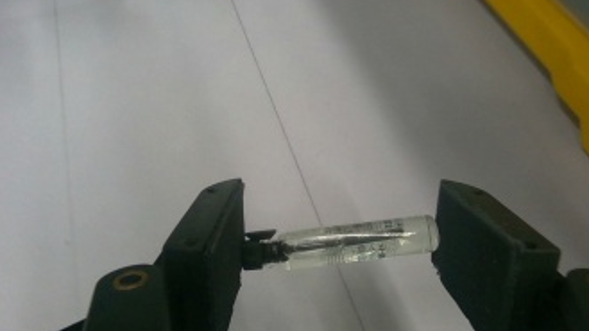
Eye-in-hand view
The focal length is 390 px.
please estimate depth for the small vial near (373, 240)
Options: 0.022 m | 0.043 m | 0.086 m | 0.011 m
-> 0.086 m
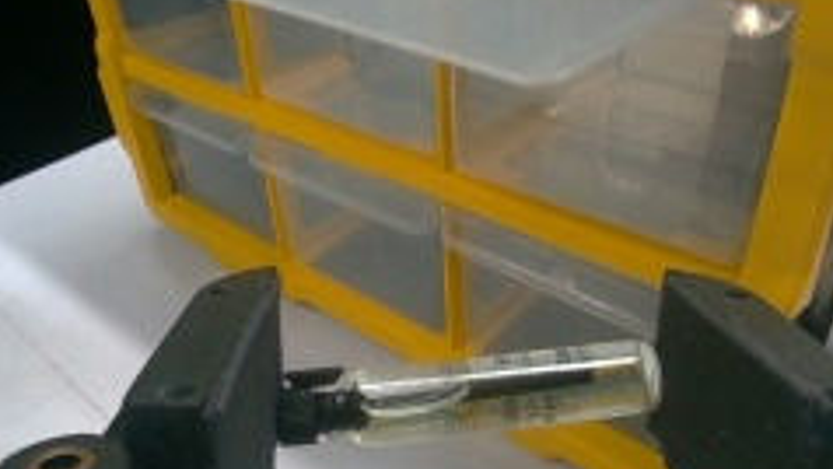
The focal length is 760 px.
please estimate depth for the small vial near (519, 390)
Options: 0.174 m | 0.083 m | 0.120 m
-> 0.083 m
